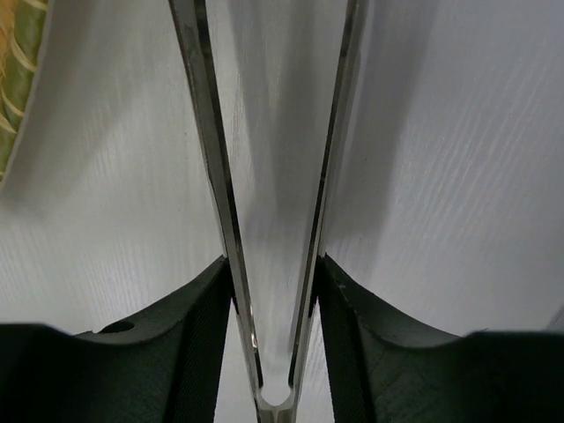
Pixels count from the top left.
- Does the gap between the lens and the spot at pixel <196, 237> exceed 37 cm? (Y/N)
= N
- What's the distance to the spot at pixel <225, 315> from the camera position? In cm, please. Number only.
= 12.9
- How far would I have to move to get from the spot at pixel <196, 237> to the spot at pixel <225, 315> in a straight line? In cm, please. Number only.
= 4.6
